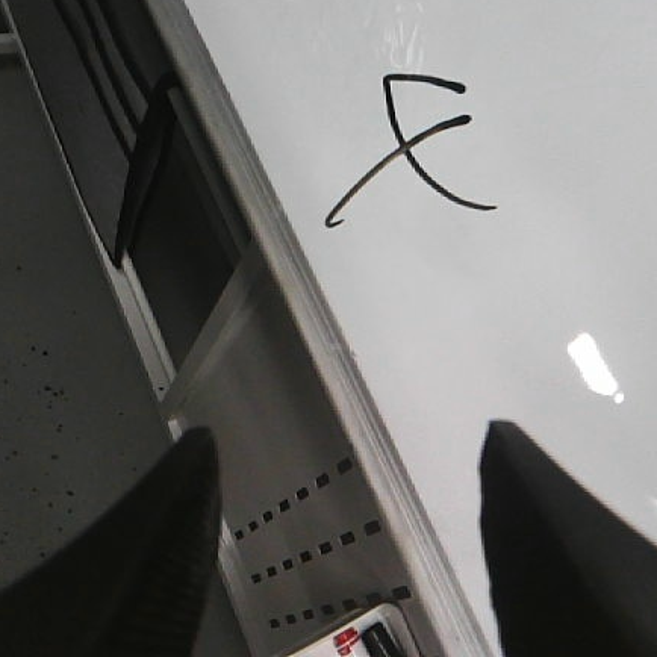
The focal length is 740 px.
How far forward must the end effector still travel before its fingertips draw level with the whiteboard @ (648, 143)? Reply in plain English. -> Close to 19.9 centimeters.
How far must the arm move sideways so the gripper is aligned with the whiteboard @ (648, 143)? Reply in plain English. -> From here, 11.8 centimeters to the right.
on the wrist cam picture how far up or down is the whiteboard @ (648, 143) from where the fingers aim
Reply in plain English. -> Moving 1.6 centimeters up aligns it.
